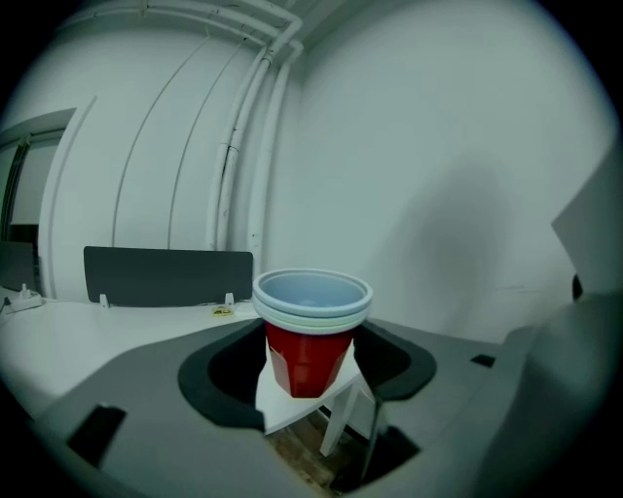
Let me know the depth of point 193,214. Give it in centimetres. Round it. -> about 60 cm
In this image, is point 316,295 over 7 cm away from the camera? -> yes
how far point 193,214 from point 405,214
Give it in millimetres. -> about 900 mm
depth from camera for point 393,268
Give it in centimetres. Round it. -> about 45 cm
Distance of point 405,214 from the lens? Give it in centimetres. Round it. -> about 43 cm
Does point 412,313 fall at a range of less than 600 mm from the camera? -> yes
